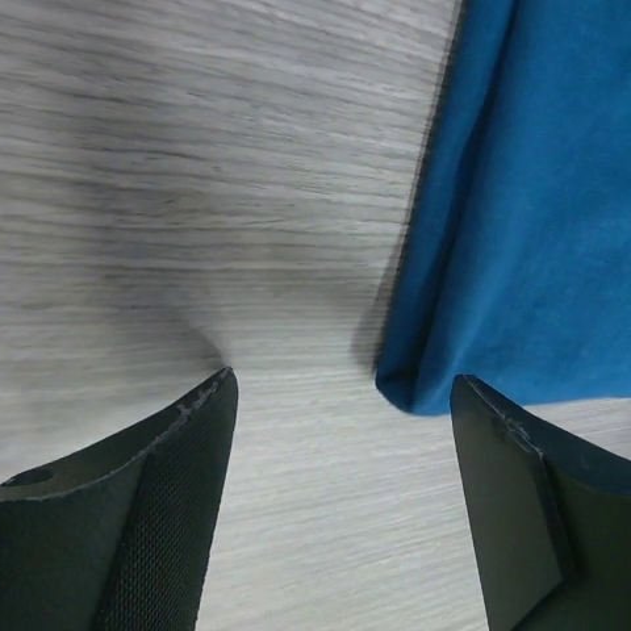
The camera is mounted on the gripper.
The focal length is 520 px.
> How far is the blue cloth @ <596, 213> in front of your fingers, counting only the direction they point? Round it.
I'd say 0.05 m.
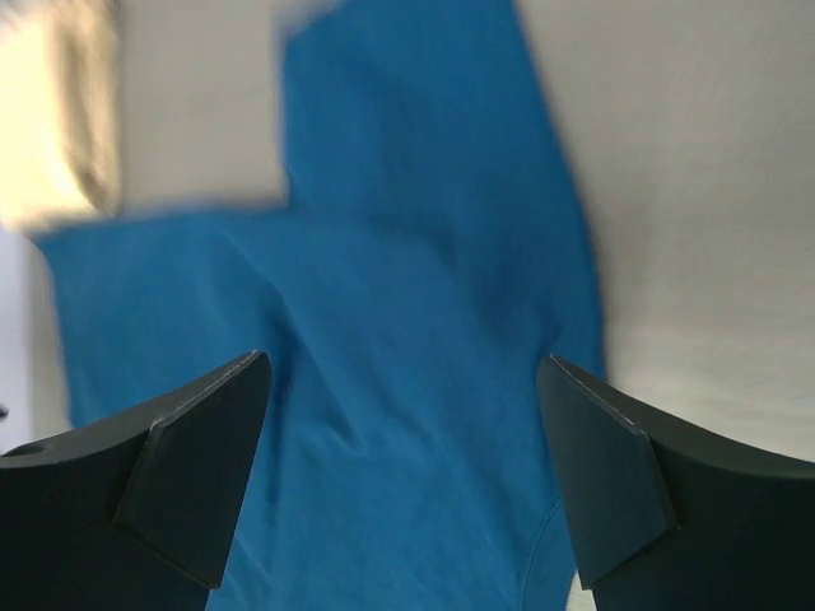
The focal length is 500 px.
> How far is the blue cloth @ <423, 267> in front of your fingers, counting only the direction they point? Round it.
I'd say 0.13 m.
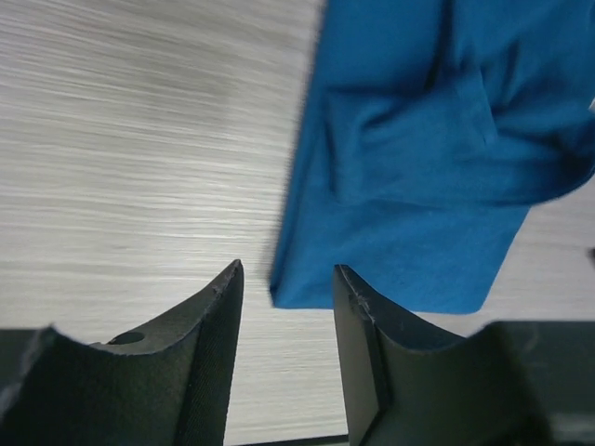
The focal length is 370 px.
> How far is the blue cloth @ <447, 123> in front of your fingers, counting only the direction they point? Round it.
I'd say 0.10 m.
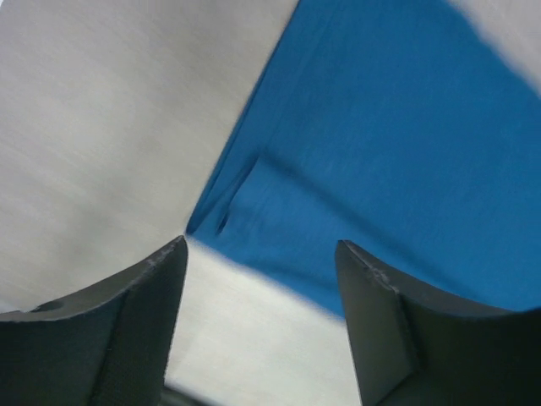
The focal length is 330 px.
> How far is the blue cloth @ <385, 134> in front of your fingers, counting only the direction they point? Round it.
I'd say 0.14 m.
